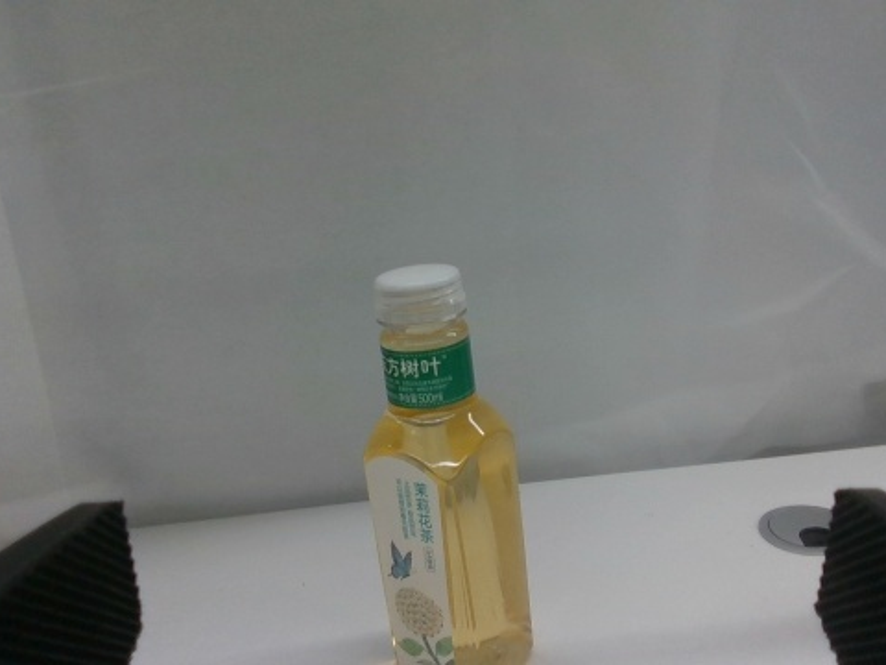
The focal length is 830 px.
The left-right offset of the bottle with respect to the end effector is 1 cm to the left.
Ignoring sideways offset, the small grey round grommet is ahead of the fingertips along the tool axis by 34 cm.
In the left-right direction, the small grey round grommet is displaced from the claw by 20 cm to the right.
